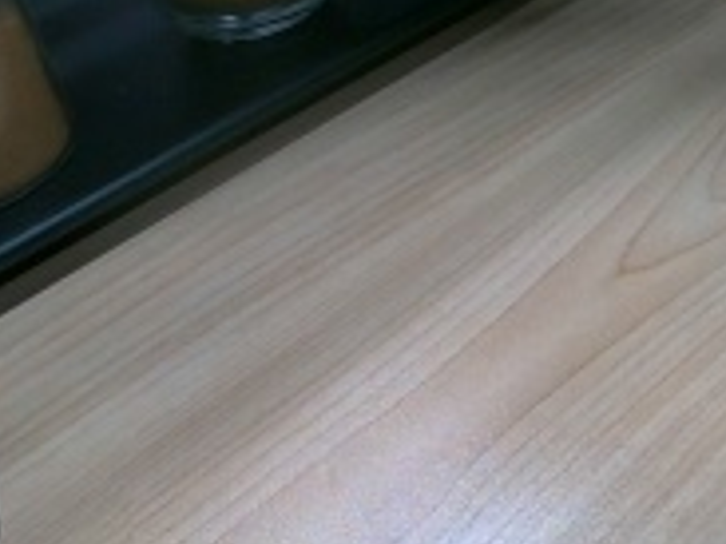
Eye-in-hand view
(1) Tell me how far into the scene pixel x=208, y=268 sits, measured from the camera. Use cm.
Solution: Approx. 18.1 cm.
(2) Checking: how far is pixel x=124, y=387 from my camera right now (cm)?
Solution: Approx. 15.7 cm.
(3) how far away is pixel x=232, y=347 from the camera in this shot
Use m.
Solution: Approx. 0.162 m.
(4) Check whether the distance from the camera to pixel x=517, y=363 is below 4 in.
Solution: No.
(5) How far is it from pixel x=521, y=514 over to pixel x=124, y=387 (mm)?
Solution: Approx. 76 mm.
